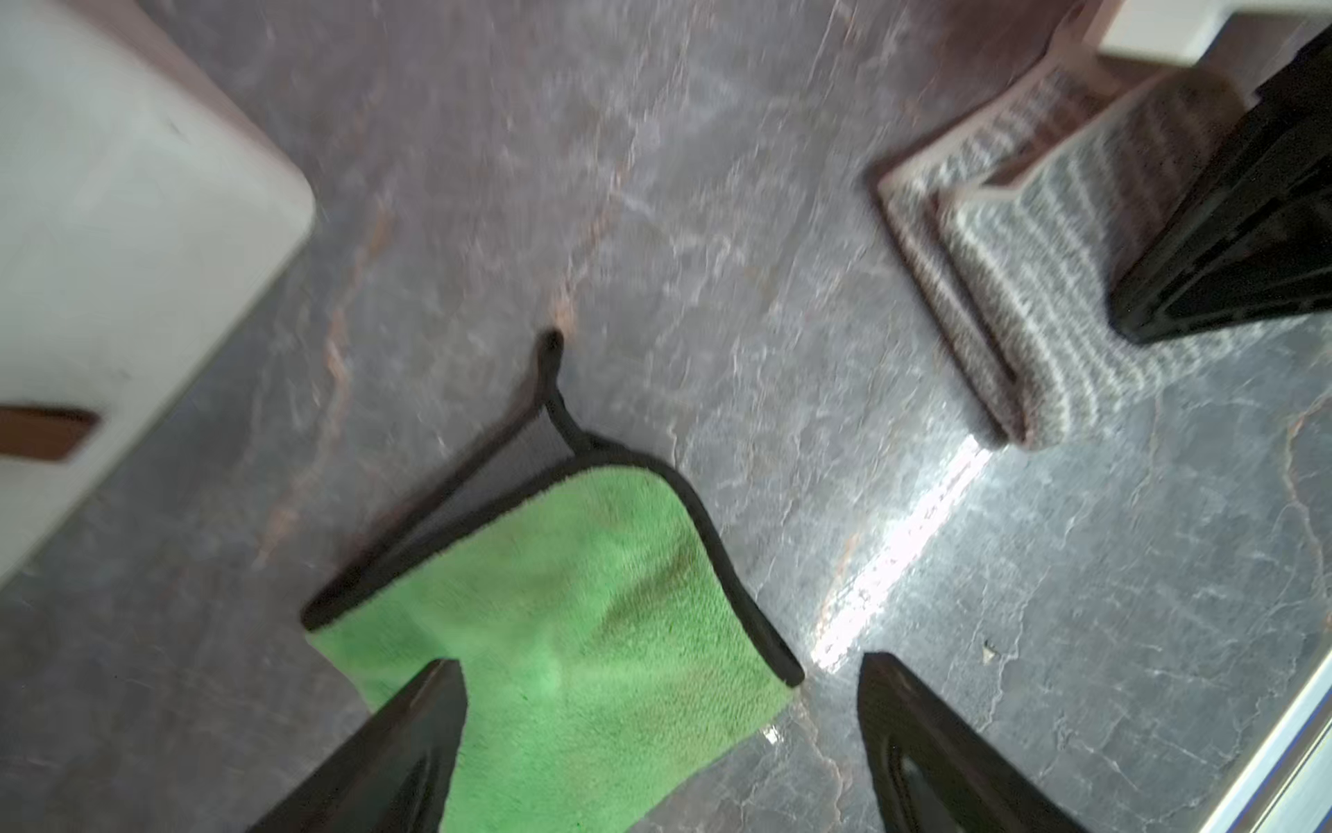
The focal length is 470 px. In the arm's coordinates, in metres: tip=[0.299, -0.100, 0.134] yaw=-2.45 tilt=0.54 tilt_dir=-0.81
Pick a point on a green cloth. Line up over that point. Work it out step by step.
Green cloth: at (621, 681)
Going straight down, the gripper lands at: (671, 562)
Error right in the image: about -0.019 m
Error up in the image: about -0.042 m
Image right, in the arm's axes = (cos(yaw), sin(yaw)) = (cos(-2.45), sin(-2.45)) = (-0.770, -0.638)
Image up, in the arm's axes = (-sin(yaw), cos(yaw)) = (0.638, -0.770)
Move = error right * image right + error up * image up = -0.019 * (-0.770, -0.638) + (-0.042) * (0.638, -0.770) = (-0.012, 0.044) m
Target = tip + move = (0.299, -0.100) + (-0.012, 0.044) = (0.287, -0.056) m
Length of the move = sqrt((-0.012)^2 + 0.044^2) = 0.046 m
Lined up before moving (within 0.02 m)? 0.046 >= 0.02, so no
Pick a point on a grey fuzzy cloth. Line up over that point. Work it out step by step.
Grey fuzzy cloth: at (1034, 203)
Going straight down, the gripper lands at: (671, 562)
Error right in the image: about 0.166 m
Error up in the image: about 0.148 m
Image right, in the arm's axes = (cos(yaw), sin(yaw)) = (cos(-2.45), sin(-2.45)) = (-0.770, -0.638)
Image up, in the arm's axes = (-sin(yaw), cos(yaw)) = (0.638, -0.770)
Move = error right * image right + error up * image up = 0.166 * (-0.770, -0.638) + 0.148 * (0.638, -0.770) = (-0.033, -0.220) m
Target = tip + move = (0.299, -0.100) + (-0.033, -0.220) = (0.266, -0.320) m
Length of the move = sqrt((-0.033)^2 + (-0.220)^2) = 0.222 m
Lined up before moving (within 0.02 m)? 0.222 >= 0.02, so no
